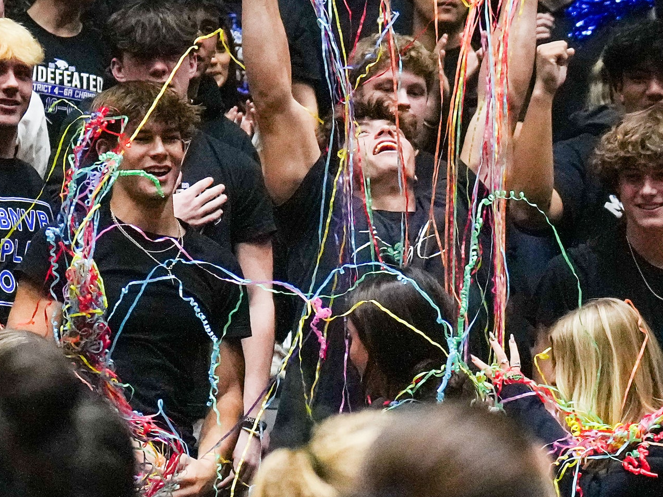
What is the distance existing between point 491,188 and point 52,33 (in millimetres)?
3361

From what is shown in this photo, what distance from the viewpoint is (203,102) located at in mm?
10713

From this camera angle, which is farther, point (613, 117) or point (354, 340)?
point (613, 117)

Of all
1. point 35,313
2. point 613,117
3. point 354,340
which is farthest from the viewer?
point 613,117

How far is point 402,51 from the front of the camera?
1041 cm

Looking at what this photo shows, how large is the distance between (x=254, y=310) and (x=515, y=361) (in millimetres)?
1033

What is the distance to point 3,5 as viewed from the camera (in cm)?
1140

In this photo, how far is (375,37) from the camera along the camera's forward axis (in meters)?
10.2

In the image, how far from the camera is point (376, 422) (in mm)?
4530

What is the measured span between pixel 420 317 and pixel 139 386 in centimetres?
163

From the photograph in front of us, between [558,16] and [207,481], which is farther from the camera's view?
[558,16]

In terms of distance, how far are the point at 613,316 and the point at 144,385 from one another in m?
1.16

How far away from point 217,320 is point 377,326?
6.19ft

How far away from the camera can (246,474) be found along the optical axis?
28.5ft

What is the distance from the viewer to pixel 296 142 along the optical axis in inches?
367

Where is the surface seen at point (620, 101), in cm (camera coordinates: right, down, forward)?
(87, -44, 1127)

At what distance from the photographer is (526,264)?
1029 centimetres

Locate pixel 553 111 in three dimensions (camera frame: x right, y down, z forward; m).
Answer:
(0.72, -0.44, 12.06)

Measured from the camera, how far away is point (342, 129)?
9952mm

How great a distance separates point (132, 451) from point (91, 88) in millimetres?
7019

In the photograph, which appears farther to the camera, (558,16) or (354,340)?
(558,16)

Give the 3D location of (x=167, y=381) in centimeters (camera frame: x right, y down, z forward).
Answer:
(-39, 31, 881)

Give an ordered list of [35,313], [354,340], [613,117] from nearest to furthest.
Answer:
1. [354,340]
2. [35,313]
3. [613,117]
